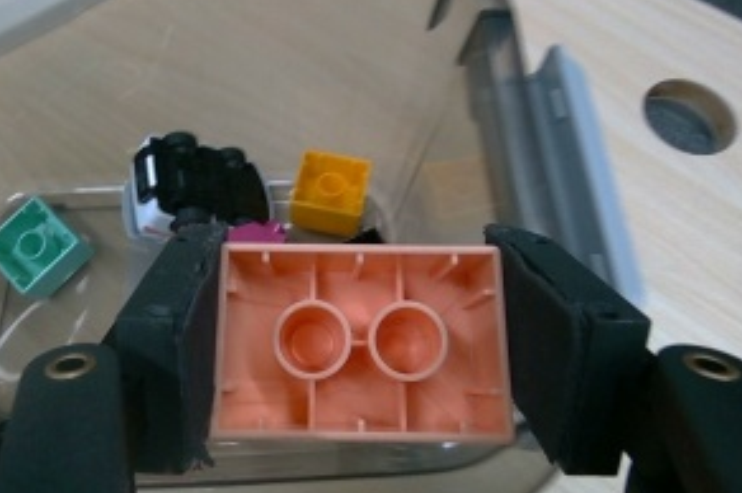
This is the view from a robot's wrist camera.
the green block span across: 4 cm.
